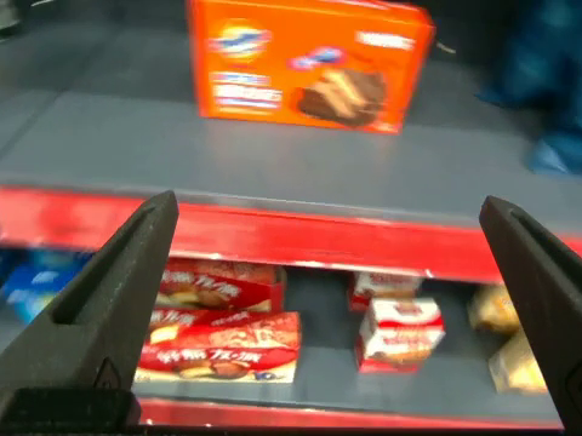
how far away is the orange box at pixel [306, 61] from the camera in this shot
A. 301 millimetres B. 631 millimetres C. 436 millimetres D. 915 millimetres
A
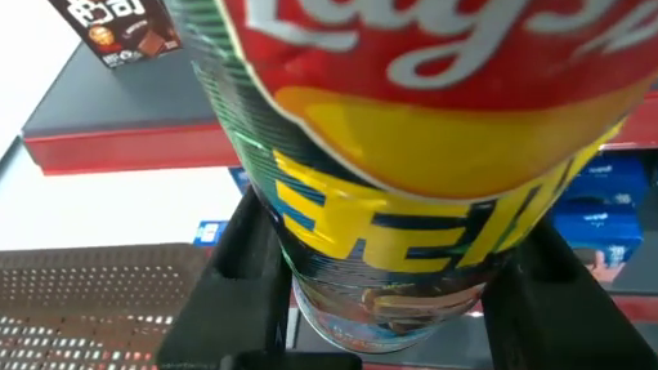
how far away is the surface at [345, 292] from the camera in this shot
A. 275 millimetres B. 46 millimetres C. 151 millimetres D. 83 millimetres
D
